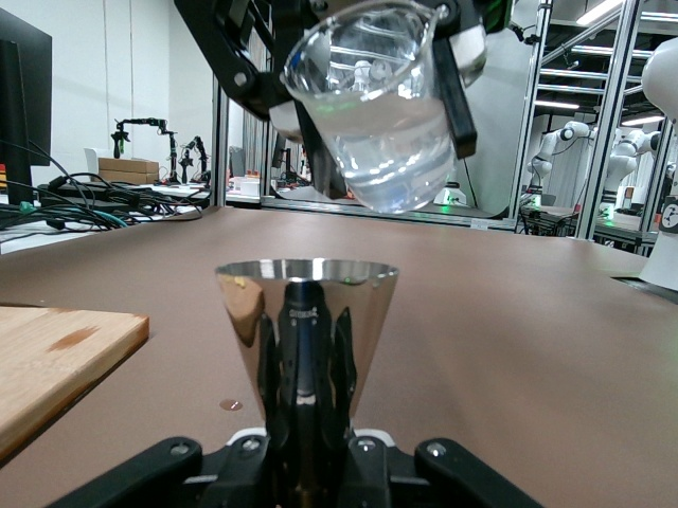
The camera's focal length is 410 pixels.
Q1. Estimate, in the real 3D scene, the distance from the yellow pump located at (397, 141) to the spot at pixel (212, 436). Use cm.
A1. This photo doesn't show any yellow pump.

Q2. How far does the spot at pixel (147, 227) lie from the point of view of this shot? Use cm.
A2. 83.5 cm

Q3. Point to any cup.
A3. (306, 316)

